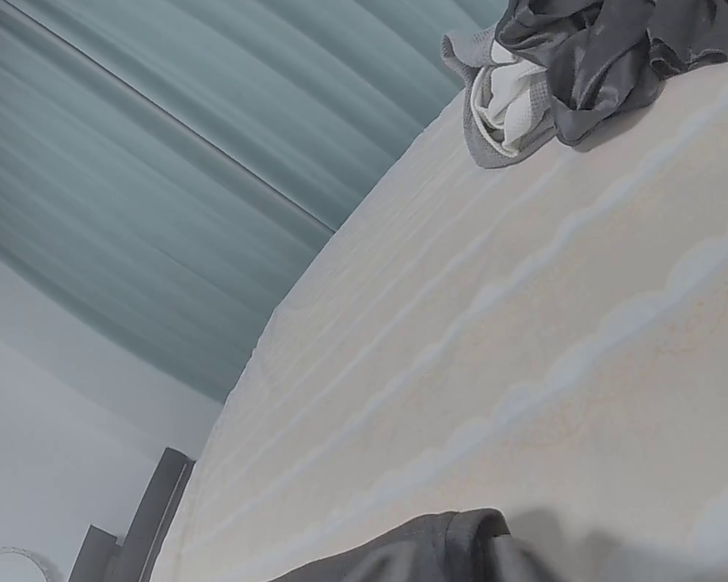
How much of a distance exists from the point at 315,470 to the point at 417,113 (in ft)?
4.57

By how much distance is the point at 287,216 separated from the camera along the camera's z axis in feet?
5.71

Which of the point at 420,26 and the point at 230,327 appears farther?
the point at 230,327

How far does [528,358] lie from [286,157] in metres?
1.60

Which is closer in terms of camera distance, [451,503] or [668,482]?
[668,482]

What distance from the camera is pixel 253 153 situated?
159.9cm

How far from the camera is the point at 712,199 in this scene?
0.11 m

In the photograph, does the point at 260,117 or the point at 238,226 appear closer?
the point at 260,117

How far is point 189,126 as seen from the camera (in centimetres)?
156.7

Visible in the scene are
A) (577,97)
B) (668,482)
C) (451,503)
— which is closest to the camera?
(668,482)

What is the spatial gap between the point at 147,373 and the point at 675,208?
2.89 meters

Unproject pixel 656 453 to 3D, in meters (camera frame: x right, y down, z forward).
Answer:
(0.079, 0.043, 0.077)

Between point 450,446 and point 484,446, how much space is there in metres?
0.02

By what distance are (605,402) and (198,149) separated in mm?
1840

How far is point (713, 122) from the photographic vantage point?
0.12 metres

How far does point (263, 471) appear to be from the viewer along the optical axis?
1.316ft

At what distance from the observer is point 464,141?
52.6 centimetres

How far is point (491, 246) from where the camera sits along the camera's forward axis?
0.24 metres

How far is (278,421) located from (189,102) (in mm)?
1540

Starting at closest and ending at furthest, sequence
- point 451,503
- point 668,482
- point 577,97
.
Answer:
point 668,482
point 451,503
point 577,97

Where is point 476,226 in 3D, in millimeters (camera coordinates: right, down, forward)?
(86, -52, 286)

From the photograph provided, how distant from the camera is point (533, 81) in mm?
247

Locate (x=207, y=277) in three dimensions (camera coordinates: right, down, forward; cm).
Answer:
(-83.3, -8.4, 201.3)
